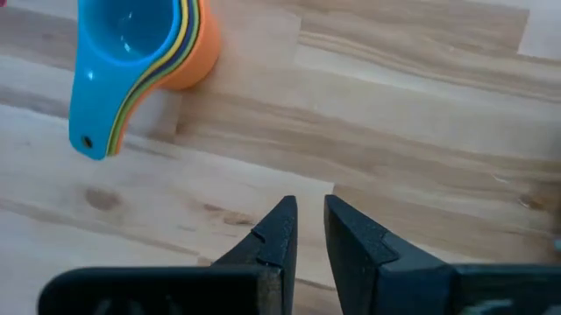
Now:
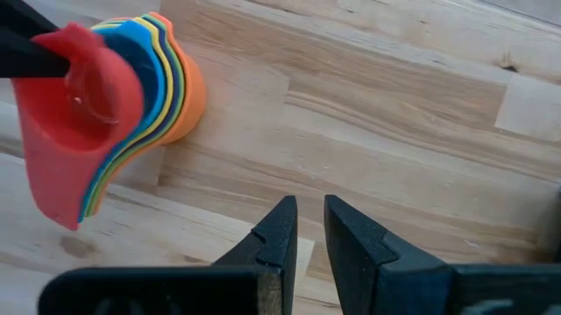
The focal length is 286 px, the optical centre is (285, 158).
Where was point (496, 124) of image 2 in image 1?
[519, 51]
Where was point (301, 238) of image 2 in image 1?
[319, 181]
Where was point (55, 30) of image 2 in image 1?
moved
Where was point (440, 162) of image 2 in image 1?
[461, 95]
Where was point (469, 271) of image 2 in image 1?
on the gripper
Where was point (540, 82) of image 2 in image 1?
out of view
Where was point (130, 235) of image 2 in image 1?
[150, 186]
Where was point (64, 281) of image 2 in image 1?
on the gripper
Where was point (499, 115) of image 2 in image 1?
[522, 41]
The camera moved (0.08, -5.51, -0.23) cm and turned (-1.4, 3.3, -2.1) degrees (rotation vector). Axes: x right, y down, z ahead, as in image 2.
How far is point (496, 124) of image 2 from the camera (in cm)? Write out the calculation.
In image 1: (519, 51)
Lens distortion: small
Without the rotation = (519, 51) rotated by (1.4, -3.3, 2.1) degrees = (498, 56)
Disparity in y = 56 − 124 = -68 px
Pixels from centre = 56 − 158 = -102 px
Depth = (focal length × move down − pixels from centre × move ahead) / disparity = (286 × (-5.51) − (-102) × (-0.23)) / (-68) = (-1575.86 − 23.46) / (-68) = -1599.32 / (-68) = 23.5 cm
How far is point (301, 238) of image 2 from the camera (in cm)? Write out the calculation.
In image 1: (319, 181)
Lens distortion: small
Without the rotation = (319, 181) rotated by (1.4, -3.3, 2.1) degrees = (302, 175)
Disparity in y = 175 − 238 = -63 px
Pixels from centre = 175 − 158 = 17 px
Depth = (focal length × move down − pixels from centre × move ahead) / disparity = (286 × (-5.51) − 17 × (-0.23)) / (-63) = (-1575.86 − (-3.91)) / (-63) = -1571.95 / (-63) = 25.0 cm
